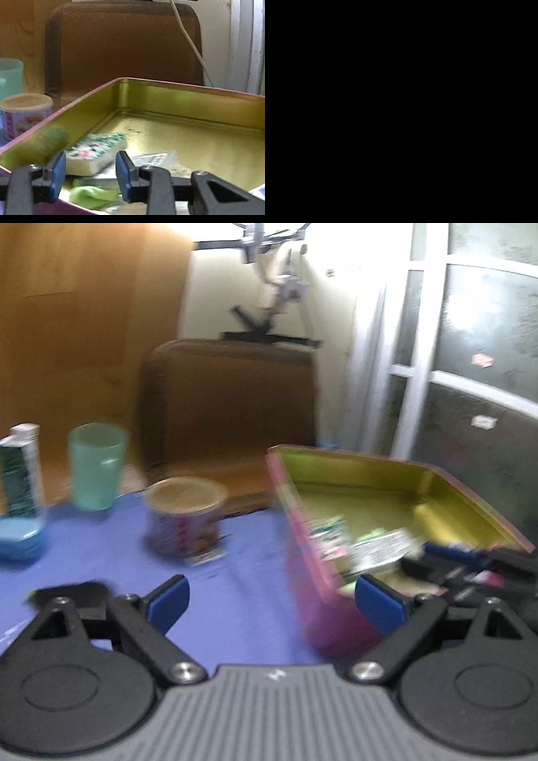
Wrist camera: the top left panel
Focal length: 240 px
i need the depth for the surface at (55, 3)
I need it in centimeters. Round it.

50 cm

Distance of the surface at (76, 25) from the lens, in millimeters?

502 mm

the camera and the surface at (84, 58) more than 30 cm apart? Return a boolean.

true

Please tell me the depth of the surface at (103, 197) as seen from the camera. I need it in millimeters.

212 mm

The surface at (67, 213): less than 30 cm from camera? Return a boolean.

true

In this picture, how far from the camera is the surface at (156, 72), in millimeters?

555 mm

